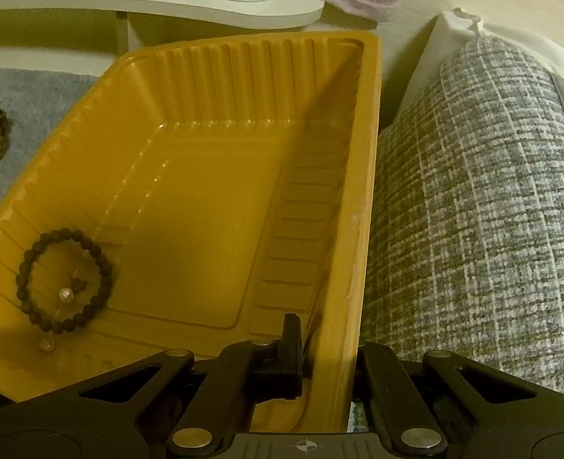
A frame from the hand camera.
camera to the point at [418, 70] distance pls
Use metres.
0.376 m
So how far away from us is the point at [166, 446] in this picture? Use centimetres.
5.4 cm
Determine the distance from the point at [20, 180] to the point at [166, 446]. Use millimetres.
192 mm
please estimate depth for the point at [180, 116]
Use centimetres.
27.7 cm
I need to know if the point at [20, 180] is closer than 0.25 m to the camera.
yes
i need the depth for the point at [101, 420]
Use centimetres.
5.8 cm
